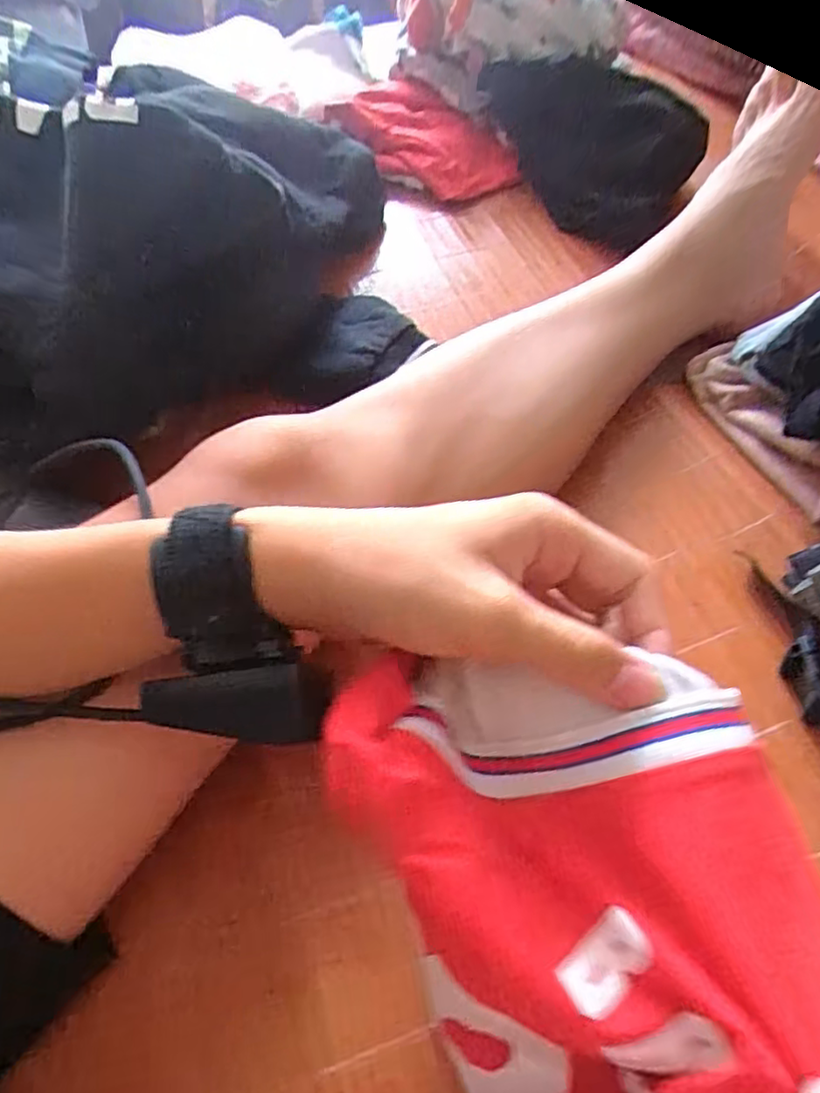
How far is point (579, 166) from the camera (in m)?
0.60
